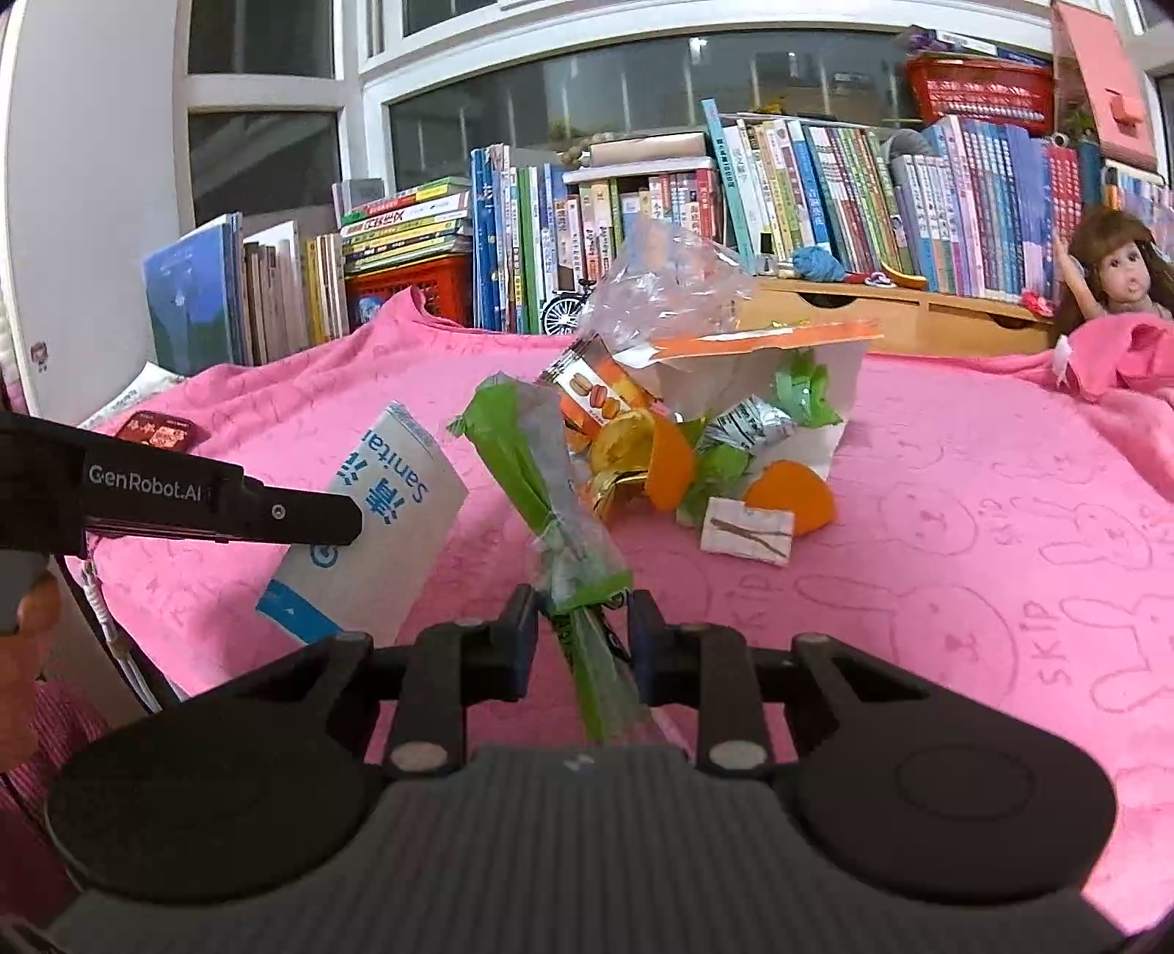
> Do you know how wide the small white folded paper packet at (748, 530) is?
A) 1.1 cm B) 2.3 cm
B
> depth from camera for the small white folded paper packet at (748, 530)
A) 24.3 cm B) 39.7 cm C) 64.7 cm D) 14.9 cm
A
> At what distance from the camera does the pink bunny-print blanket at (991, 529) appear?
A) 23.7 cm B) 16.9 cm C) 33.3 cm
A
